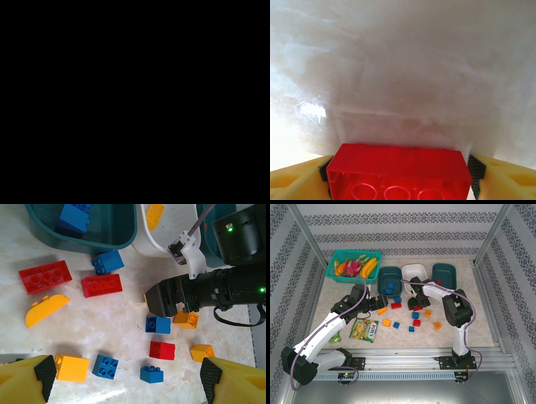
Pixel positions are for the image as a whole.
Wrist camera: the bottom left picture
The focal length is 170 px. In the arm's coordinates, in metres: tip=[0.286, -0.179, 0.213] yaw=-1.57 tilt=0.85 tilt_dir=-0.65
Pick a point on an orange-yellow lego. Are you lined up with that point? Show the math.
Orange-yellow lego: pixel (155, 213)
Going straight down, the gripper lands at: (50, 344)
Error right in the picture ~ 0.186 m
Error up in the picture ~ 0.277 m
Picture right, in the arm's axes = (cos(yaw), sin(yaw)) = (cos(-1.57), sin(-1.57)) = (0.001, -1.000)
Picture up, in the arm's axes = (-sin(yaw), cos(yaw)) = (1.000, 0.001)
Move = error right * picture right + error up * picture up = 0.186 * (0.001, -1.000) + 0.277 * (1.000, 0.001) = (0.277, -0.186) m
New position = tip + move = (0.286, -0.179) + (0.277, -0.186) = (0.563, -0.365) m
Length of the move = sqrt(0.277**2 + (-0.186)**2) = 0.334 m
Lined up (within 0.02 m)? 0.334 >= 0.02, so no
